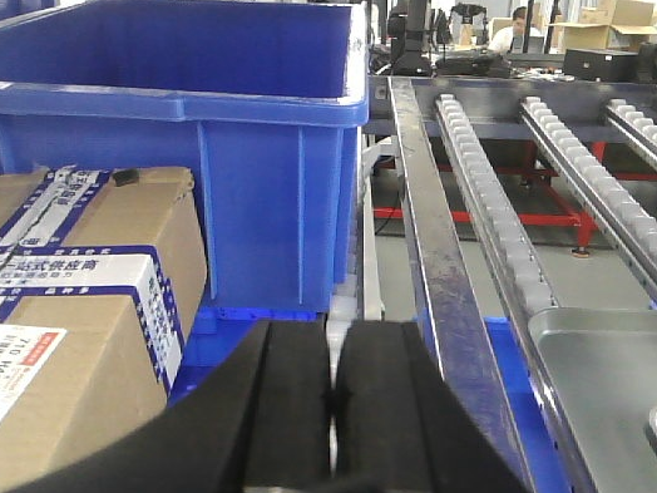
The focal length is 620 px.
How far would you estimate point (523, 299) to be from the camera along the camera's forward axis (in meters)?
0.495

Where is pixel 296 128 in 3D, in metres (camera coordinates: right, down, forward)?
(-0.020, -0.074, 0.385)

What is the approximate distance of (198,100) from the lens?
1.186 ft

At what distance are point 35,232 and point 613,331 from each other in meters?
0.395

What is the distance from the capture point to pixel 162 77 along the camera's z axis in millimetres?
777

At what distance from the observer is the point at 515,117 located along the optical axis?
1.063 meters

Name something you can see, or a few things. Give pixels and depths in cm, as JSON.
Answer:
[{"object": "blue box", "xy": [188, 121], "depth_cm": 37.9}]

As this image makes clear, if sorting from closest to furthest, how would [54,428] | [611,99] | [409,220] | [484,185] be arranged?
[54,428] < [409,220] < [484,185] < [611,99]

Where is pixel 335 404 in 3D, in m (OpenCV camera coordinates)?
(0.001, 0.024, 0.096)

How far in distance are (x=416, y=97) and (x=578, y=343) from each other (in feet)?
2.193

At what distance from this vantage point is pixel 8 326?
0.921 ft

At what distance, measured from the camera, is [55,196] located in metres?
0.390

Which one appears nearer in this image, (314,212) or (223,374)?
(223,374)

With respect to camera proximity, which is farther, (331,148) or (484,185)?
(484,185)

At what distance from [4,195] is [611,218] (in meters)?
0.588

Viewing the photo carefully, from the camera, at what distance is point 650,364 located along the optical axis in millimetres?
425

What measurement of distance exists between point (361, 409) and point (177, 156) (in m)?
0.335

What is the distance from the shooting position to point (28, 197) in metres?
0.390
